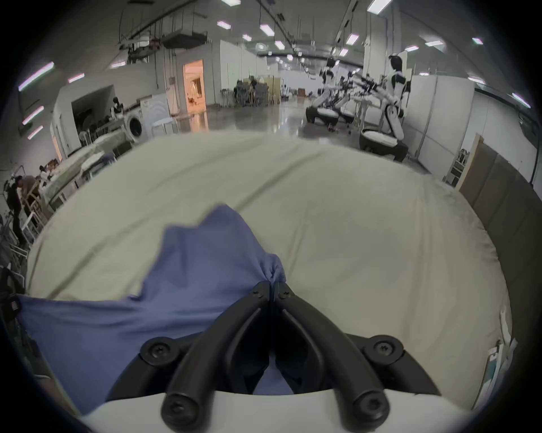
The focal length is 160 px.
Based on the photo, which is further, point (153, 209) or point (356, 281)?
point (153, 209)

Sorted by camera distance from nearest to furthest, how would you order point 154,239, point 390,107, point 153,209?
point 154,239, point 153,209, point 390,107

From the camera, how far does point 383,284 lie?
19.1cm

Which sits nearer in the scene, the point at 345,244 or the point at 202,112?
the point at 345,244

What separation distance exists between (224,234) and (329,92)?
3753 millimetres

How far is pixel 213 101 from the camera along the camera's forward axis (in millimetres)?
5528

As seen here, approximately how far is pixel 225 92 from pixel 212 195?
7261mm

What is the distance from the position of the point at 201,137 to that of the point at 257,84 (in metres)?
6.23

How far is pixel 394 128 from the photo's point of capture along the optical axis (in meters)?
1.55

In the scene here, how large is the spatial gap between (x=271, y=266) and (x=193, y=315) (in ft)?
0.34

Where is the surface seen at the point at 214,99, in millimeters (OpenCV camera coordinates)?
(-2433, -5051, 5459)

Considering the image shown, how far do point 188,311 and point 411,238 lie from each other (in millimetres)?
404

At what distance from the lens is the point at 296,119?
3.59 m

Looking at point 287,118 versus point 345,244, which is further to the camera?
point 287,118

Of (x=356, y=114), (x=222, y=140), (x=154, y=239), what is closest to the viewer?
(x=154, y=239)

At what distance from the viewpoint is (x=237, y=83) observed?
4.74 meters

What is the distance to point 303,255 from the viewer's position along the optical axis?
232 millimetres

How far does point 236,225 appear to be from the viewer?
22.9 centimetres

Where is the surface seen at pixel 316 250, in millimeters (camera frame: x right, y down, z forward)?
(71, 52, 240)

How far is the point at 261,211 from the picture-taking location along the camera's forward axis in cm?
30.0

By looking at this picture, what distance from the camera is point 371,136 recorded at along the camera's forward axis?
5.637 ft

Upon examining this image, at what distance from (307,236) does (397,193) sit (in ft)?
1.15

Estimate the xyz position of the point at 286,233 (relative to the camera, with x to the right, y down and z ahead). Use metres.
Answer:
(0.027, 0.028, 0.263)
